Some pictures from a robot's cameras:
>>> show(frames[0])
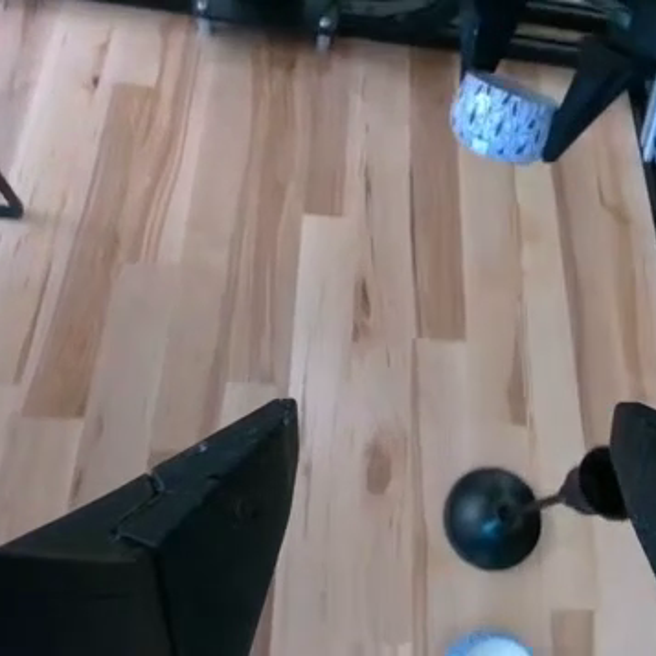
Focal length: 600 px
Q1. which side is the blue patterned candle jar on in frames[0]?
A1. right

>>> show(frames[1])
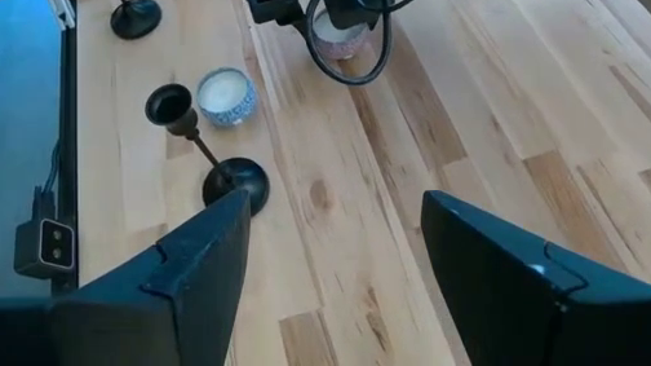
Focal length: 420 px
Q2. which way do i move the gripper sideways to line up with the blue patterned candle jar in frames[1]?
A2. left

